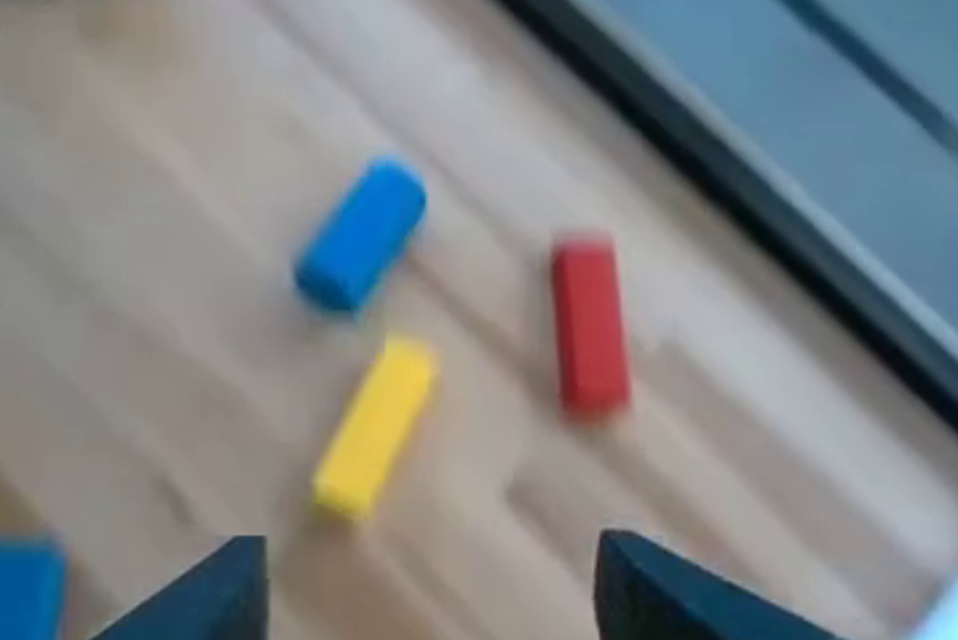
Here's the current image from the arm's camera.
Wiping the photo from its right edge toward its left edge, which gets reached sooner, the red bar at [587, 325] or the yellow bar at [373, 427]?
The red bar.
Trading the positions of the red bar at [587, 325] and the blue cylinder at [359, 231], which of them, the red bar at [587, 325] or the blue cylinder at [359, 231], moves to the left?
The red bar.
